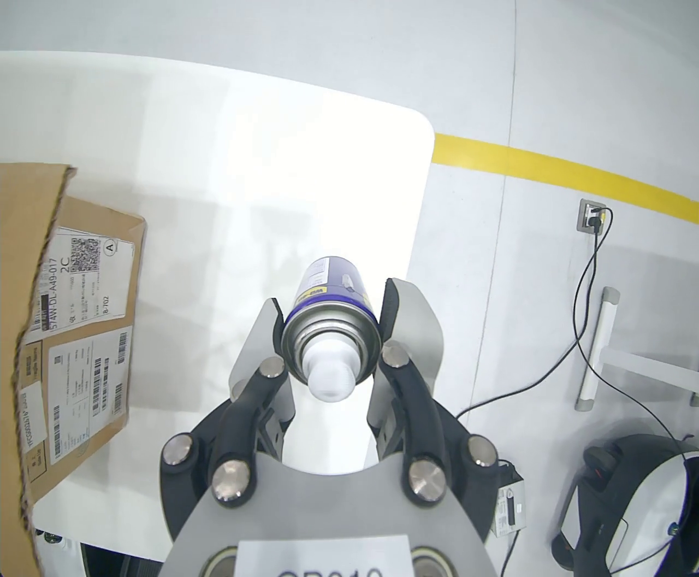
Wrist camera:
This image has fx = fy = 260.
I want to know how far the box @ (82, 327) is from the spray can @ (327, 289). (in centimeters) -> It comes to 24.1 centimeters.
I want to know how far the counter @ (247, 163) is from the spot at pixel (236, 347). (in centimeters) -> It comes to 19.7 centimeters.
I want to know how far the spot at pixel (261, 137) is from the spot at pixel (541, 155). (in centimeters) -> It comes to 103.1 centimeters.
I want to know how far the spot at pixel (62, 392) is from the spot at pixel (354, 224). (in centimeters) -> It comes to 29.7 centimeters.
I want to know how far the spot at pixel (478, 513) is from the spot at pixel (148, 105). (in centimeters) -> It comes to 39.1 centimeters.
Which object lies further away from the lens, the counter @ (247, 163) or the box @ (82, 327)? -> Looks like the counter.
